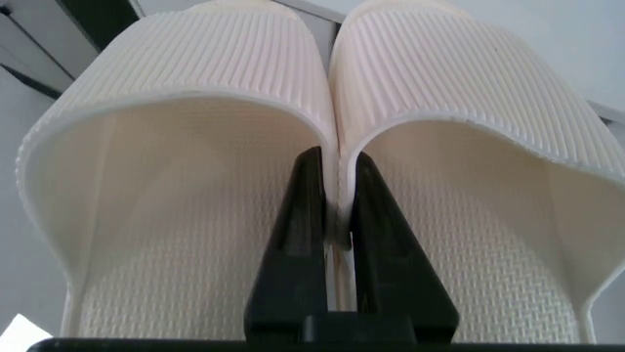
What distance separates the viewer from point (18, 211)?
112.8 cm

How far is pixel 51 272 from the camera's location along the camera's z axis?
1.048 meters

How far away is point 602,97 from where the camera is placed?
323mm

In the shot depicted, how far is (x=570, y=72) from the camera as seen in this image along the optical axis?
0.336 m

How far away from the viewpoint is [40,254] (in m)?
1.071

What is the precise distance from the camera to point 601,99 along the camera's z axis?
12.67 inches
